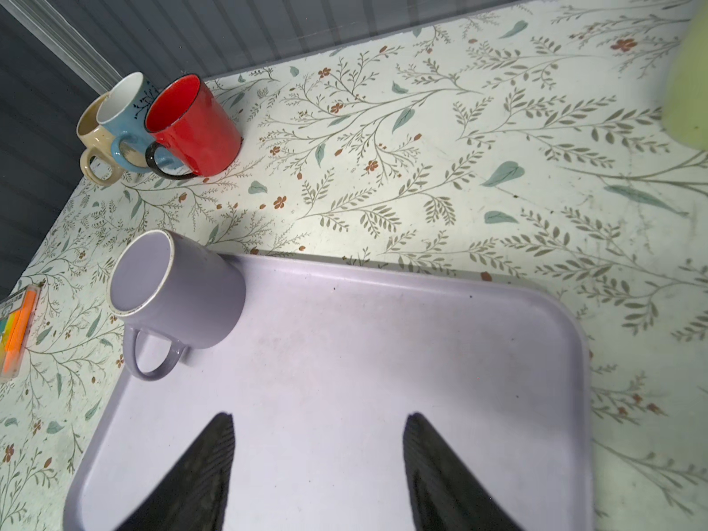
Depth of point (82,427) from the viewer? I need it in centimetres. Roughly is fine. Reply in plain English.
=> Point (82,427) sits about 29 centimeters away.
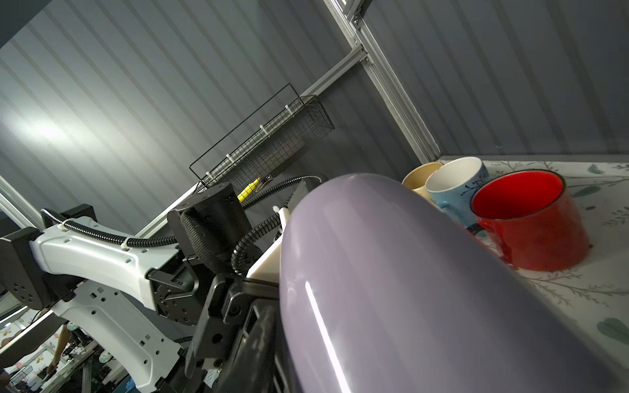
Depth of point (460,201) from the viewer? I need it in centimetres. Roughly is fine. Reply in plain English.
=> Point (460,201) sits about 33 centimeters away.
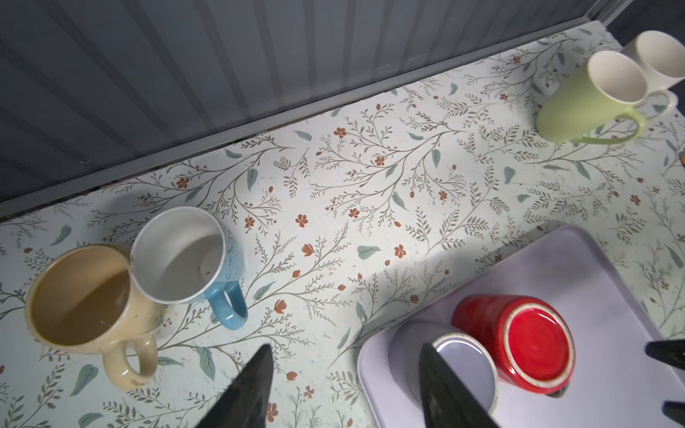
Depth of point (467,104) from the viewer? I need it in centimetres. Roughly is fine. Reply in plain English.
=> Point (467,104) sits about 43 centimeters away.
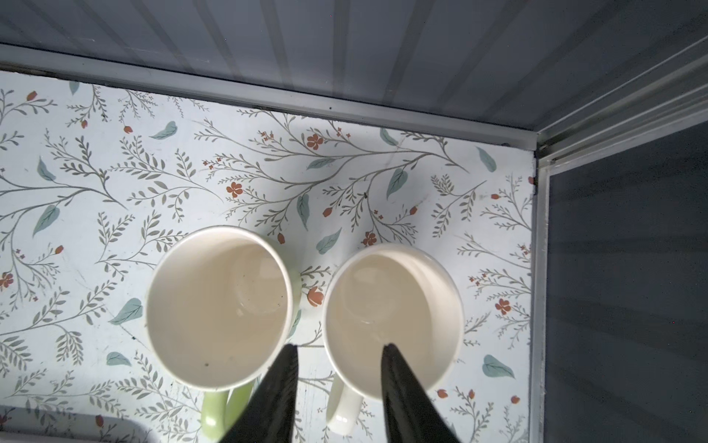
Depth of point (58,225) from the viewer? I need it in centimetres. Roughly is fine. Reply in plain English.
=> Point (58,225) sits about 24 centimeters away.
